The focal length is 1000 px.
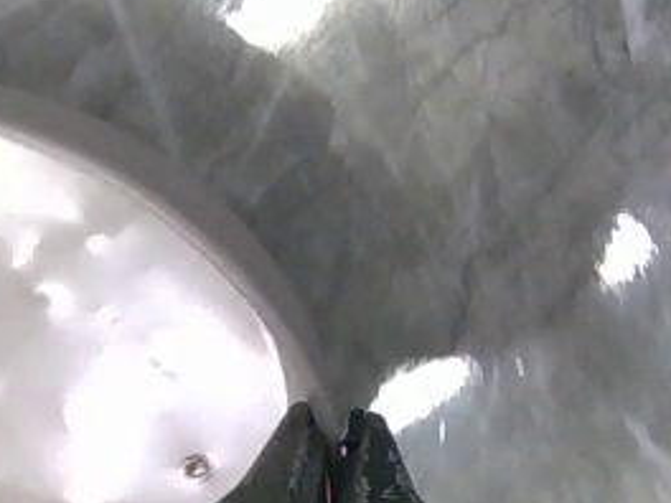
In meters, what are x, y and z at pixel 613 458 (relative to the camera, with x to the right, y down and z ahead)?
(0.046, 0.034, 0.161)

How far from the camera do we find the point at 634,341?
6.02 inches

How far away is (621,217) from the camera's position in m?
0.146

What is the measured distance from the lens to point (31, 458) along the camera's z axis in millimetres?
170

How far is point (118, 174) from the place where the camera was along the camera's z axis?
13.4 cm

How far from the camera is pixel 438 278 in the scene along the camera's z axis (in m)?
0.154

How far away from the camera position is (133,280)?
154mm

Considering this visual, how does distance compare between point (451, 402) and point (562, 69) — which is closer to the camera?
point (562, 69)

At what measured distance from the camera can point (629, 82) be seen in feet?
0.455

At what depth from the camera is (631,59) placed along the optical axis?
0.137 m

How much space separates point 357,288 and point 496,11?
0.047 metres

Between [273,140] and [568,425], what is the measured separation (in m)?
0.066

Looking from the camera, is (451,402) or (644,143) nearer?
(644,143)

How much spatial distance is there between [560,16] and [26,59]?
79mm

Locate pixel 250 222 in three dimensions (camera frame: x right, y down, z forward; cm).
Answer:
(-1.3, -0.4, 15.6)

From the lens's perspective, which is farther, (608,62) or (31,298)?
(31,298)

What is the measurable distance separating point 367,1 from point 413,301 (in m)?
0.046

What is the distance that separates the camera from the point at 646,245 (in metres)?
0.147

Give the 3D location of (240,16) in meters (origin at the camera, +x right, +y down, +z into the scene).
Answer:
(-0.013, -0.033, 0.145)

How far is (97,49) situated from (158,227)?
0.028m
